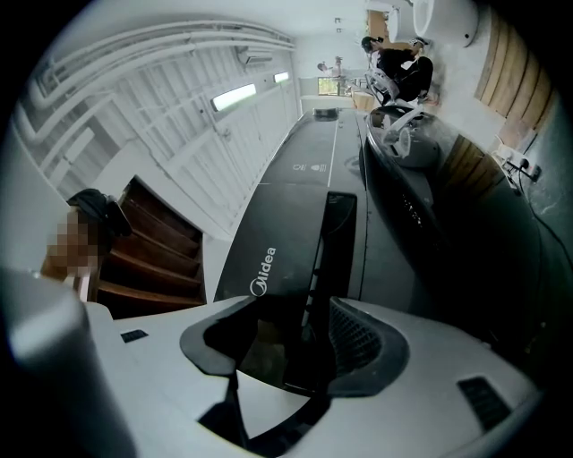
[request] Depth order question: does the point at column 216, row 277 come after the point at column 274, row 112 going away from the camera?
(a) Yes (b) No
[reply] (b)
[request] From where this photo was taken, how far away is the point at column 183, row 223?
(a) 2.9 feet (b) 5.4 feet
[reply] (b)
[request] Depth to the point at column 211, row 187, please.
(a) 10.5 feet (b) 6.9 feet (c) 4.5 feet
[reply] (b)
